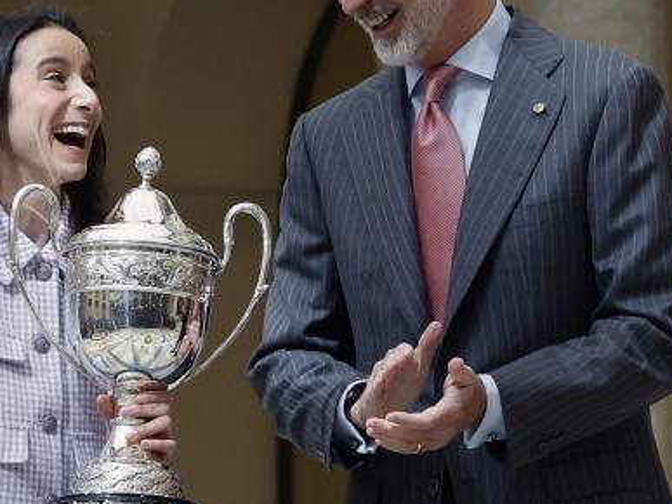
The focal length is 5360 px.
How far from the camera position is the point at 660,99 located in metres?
7.55

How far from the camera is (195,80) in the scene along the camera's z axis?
22127mm

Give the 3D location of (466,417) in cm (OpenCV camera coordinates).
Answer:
(17, 22, 699)

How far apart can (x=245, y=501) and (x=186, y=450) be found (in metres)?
0.41

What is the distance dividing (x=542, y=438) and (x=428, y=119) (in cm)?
67

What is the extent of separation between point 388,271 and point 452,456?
0.28 metres

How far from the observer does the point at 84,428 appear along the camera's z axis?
784 centimetres

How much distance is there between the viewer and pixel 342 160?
7734 mm

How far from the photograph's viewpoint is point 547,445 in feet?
23.6

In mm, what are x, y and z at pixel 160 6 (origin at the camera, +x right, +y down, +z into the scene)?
(-720, -1008, 21989)

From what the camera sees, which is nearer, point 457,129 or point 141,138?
point 457,129

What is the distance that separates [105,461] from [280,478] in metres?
15.2

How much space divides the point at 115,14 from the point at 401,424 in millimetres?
15783

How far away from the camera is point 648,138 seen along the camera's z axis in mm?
7448

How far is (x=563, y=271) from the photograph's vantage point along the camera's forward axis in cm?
741

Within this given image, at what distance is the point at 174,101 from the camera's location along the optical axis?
22086 millimetres

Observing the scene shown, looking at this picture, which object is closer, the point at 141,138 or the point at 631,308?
the point at 631,308

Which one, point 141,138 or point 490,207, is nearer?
point 490,207

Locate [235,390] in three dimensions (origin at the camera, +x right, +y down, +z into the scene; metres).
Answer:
(-0.42, 0.58, 22.59)

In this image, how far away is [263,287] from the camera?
7780 mm

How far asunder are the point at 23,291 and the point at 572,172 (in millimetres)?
802
